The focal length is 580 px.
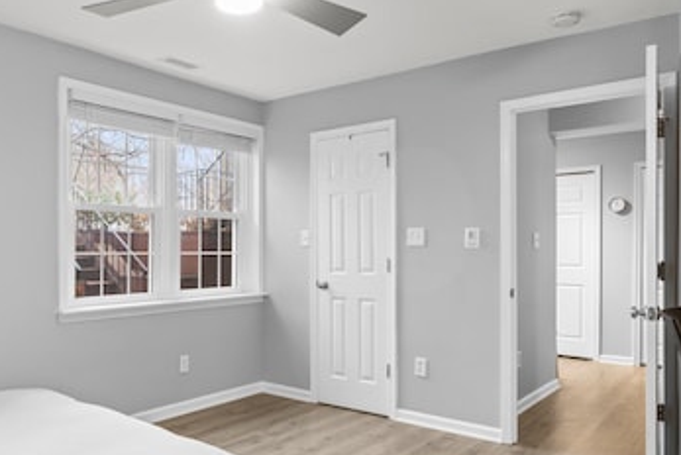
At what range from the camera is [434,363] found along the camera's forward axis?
13.4 feet

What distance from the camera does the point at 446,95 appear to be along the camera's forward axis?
4122 mm

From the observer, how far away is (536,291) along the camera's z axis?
4.88 m

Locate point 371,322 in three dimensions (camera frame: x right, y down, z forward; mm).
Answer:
(213, 723, 4406)

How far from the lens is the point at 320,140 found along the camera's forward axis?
469 cm

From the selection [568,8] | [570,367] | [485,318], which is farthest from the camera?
[570,367]

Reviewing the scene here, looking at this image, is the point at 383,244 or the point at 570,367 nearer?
the point at 383,244

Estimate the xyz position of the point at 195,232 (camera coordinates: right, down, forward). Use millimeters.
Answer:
(-1166, 42, 4492)

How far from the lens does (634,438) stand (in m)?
3.95

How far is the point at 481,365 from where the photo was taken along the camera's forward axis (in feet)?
12.8

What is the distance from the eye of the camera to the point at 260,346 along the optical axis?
4883mm

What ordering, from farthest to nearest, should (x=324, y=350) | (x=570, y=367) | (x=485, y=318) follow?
1. (x=570, y=367)
2. (x=324, y=350)
3. (x=485, y=318)

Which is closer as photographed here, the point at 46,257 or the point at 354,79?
the point at 46,257

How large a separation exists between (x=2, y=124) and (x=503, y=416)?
3506 mm

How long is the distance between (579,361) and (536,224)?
7.97 feet

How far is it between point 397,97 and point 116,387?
2830mm

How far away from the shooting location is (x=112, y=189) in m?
3.85

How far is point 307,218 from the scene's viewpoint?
4.74 m

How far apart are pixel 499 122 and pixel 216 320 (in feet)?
8.15

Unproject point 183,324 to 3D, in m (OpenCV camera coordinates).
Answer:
(-1.17, 0.72, 4.15)

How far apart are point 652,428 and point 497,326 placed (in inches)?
52.5

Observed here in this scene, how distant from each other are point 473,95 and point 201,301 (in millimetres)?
2413
